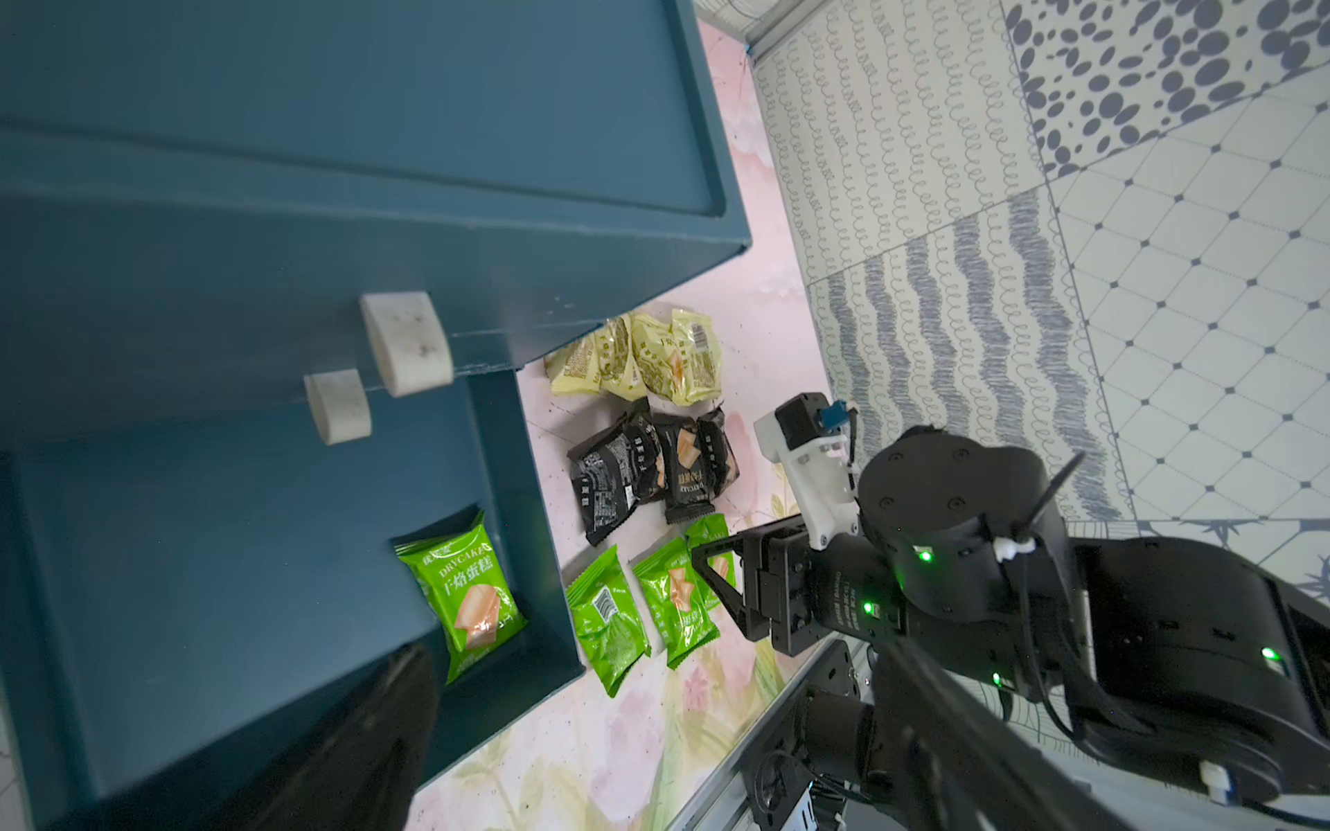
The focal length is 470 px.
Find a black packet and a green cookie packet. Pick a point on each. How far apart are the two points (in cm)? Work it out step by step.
Black packet: at (722, 471), depth ≈ 41.7 cm
Green cookie packet: at (607, 621), depth ≈ 32.3 cm
Gap across the image ≈ 12.6 cm
Depth gap = 41.7 − 32.3 = 9.4 cm
Straight-line distance = √(gap across the image² + depth gap²) = √(12.6² + 9.4²) = 15.7 cm
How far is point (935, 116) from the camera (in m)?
0.57
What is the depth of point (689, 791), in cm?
36.4
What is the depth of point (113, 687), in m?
0.19
